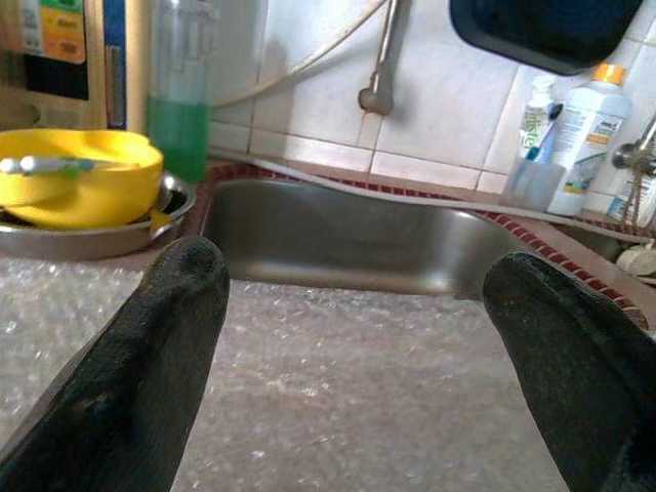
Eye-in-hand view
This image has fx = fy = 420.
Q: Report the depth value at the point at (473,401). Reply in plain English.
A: The depth of the point at (473,401) is 19.5 cm.
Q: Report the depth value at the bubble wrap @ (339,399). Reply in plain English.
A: The depth of the bubble wrap @ (339,399) is 18.1 cm.
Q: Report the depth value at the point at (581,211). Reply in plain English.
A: The depth of the point at (581,211) is 72.6 cm.
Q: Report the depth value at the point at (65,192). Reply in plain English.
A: The depth of the point at (65,192) is 24.5 cm.
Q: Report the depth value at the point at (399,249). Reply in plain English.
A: The depth of the point at (399,249) is 62.6 cm.
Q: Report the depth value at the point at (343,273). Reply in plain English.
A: The depth of the point at (343,273) is 62.4 cm.
